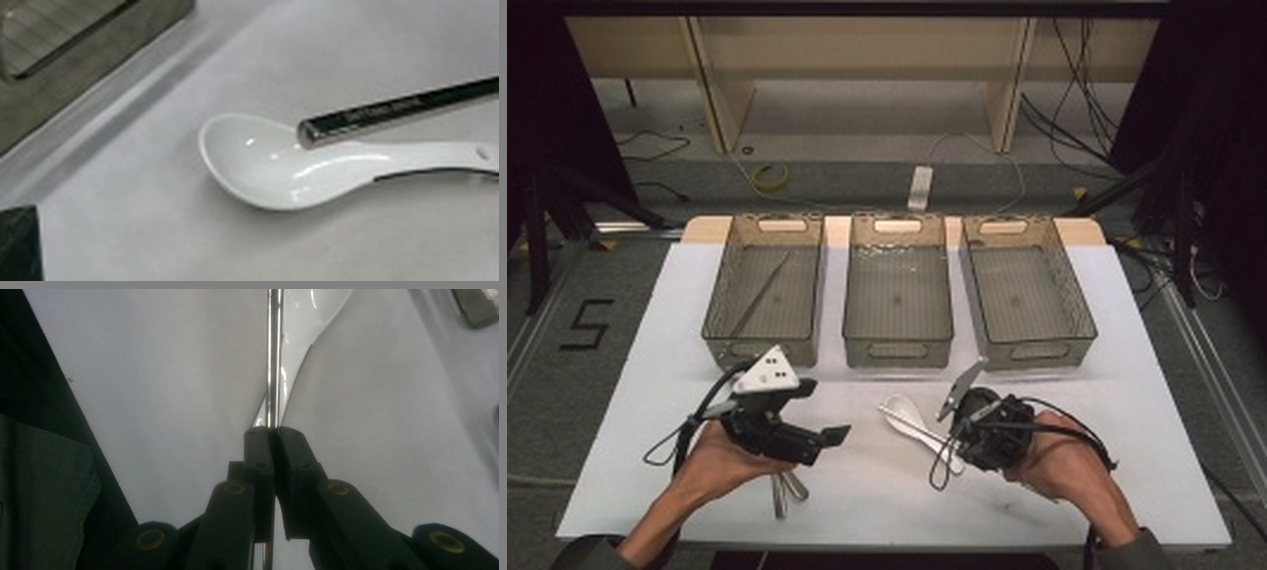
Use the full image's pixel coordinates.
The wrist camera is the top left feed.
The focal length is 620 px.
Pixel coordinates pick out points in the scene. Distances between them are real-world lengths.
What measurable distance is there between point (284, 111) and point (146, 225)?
81mm

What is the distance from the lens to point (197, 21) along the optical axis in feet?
0.96

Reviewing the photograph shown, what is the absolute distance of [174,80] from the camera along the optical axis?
0.874ft

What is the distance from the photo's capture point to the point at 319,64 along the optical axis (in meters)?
0.29

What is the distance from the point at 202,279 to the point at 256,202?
1.26 inches

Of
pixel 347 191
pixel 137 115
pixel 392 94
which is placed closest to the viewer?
pixel 347 191

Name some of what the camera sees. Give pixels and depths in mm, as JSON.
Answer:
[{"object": "white ceramic spoon", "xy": [347, 160], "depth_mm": 236}]

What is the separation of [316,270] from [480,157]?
0.09 metres

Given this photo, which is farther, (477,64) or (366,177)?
(477,64)

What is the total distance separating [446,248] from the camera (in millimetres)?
230

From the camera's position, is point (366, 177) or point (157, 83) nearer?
point (366, 177)

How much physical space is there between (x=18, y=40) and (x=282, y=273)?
150mm

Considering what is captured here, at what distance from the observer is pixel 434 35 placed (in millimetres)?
312

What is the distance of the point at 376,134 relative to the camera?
0.861 feet

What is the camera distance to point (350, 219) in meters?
0.23

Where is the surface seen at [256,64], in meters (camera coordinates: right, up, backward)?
(0.003, 0.034, -0.281)

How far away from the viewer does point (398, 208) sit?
0.24 meters

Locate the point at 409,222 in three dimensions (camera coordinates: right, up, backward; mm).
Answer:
(61, -32, -235)
